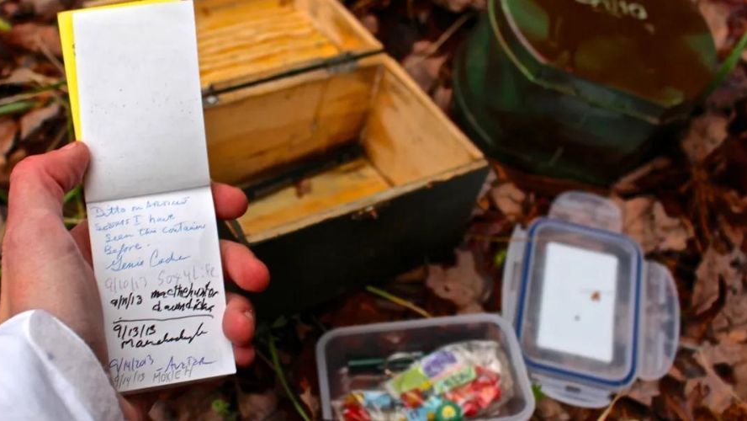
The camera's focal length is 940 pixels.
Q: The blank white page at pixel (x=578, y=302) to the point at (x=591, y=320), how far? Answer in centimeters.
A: Approx. 2 centimeters.
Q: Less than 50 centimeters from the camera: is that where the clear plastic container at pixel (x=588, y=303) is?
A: No.
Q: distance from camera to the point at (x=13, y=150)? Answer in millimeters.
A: Approx. 851 millimeters.
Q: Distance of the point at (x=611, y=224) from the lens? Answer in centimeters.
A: Approx. 87 centimeters.
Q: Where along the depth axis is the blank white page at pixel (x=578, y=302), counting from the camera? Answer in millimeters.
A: Approx. 825 millimeters.
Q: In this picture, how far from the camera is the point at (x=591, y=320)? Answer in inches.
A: Approx. 32 inches.
